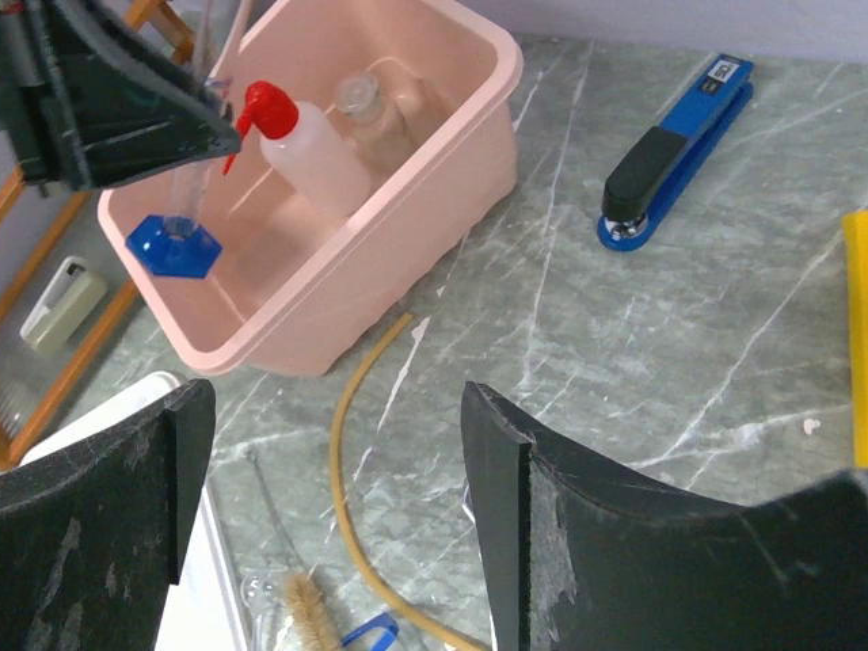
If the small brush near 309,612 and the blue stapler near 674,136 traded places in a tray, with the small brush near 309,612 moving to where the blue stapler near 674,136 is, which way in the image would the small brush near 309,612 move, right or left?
Right
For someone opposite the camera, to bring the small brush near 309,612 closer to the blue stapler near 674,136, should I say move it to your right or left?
Left
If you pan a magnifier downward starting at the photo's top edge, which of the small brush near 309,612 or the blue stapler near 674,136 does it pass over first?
The blue stapler
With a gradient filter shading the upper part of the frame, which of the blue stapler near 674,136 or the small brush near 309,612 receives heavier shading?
The blue stapler
